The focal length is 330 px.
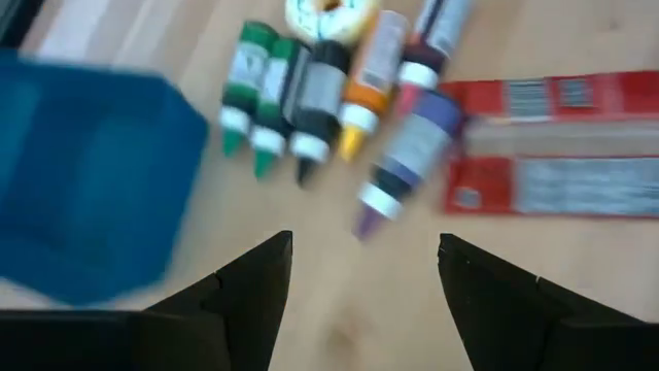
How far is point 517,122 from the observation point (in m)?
0.238

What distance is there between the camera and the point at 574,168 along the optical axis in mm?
228

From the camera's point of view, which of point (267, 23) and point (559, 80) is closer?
point (559, 80)

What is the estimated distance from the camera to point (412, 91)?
254 mm

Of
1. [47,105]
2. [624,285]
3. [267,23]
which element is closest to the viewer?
[624,285]

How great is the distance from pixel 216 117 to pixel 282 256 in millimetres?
267

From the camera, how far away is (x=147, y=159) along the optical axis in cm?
33.4

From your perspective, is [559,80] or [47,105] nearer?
[559,80]

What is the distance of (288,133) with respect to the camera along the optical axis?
281 millimetres

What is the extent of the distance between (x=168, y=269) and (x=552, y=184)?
0.322 m

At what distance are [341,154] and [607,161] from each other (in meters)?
0.190

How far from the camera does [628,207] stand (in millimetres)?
220

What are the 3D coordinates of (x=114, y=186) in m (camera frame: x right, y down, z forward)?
(-0.222, -0.003, 0.337)

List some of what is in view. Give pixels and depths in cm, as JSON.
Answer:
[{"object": "blue tray", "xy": [88, 176], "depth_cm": 34.7}]

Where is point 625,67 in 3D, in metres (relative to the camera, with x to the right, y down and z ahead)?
(0.218, -0.090, 0.245)

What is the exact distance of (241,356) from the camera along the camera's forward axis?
66 millimetres

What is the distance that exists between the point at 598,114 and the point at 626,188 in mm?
52

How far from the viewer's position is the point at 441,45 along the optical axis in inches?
9.69
